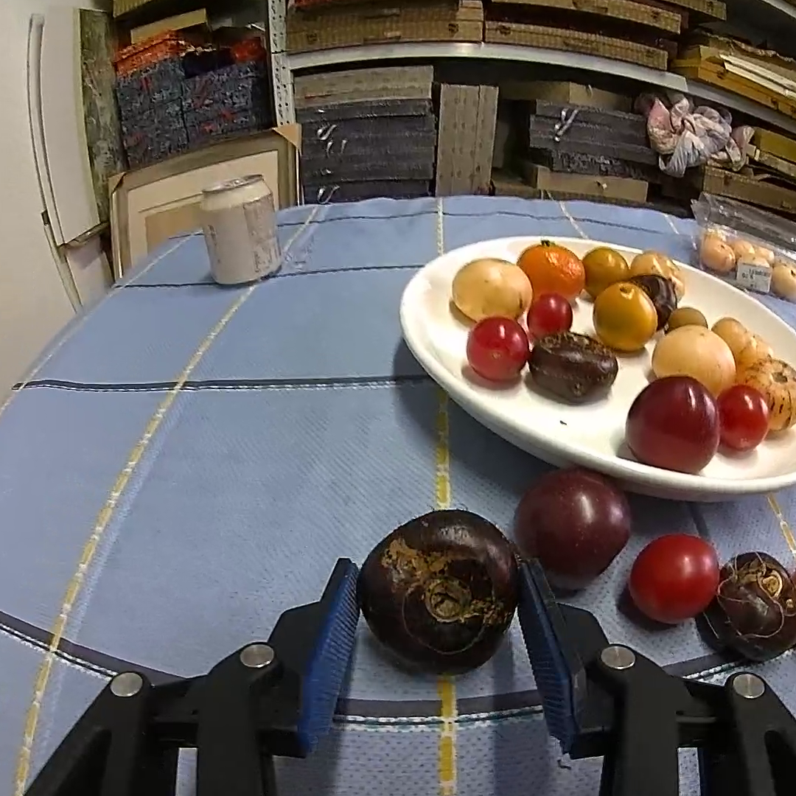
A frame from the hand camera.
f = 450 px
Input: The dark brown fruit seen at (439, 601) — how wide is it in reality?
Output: 41 mm.
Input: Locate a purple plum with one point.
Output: (574, 525)
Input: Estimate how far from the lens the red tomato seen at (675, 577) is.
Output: 124 mm.
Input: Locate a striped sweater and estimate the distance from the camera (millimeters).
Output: Striped sweater not found.
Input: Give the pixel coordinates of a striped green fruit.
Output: Can't see any striped green fruit.
